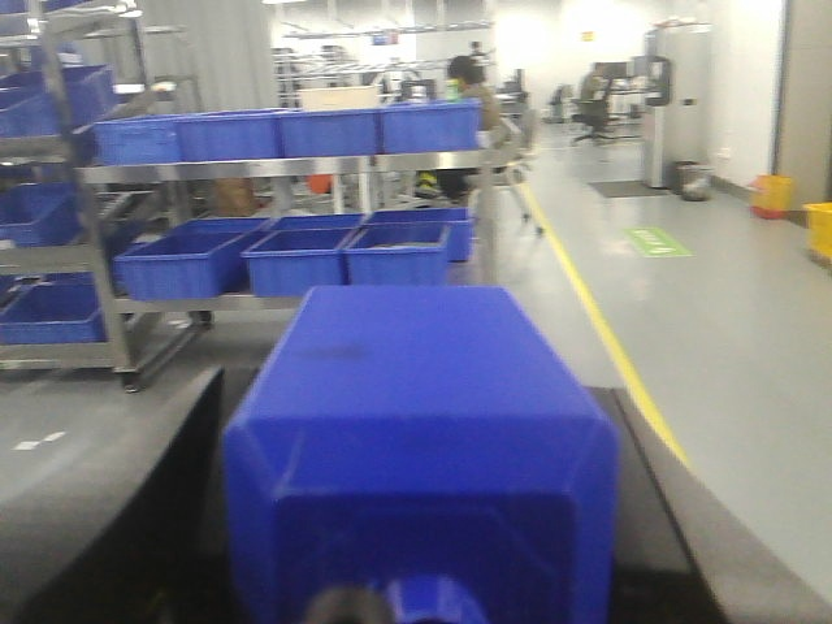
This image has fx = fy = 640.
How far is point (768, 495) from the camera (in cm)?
174.2
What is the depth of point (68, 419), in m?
2.268
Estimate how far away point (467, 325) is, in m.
0.097
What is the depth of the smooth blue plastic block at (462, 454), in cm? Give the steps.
Real size: about 4.2 cm
Endpoints: (224, 454), (616, 454)
Apparent size = 616 - 224 = 392 px
Distance = focal length * real size / apparent size = 640 * 4.2 / 392 = 6.9 cm
